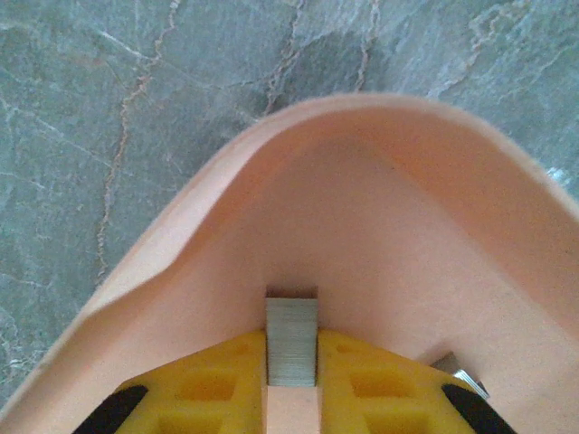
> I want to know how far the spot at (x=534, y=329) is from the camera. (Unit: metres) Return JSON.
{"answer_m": 0.087}
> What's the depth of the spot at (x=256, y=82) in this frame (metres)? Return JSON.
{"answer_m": 0.074}
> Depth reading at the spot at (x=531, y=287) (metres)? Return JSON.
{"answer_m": 0.084}
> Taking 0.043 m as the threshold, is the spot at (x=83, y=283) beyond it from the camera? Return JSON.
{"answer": true}
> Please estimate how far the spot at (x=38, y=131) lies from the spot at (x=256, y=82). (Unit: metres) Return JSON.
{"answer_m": 0.051}
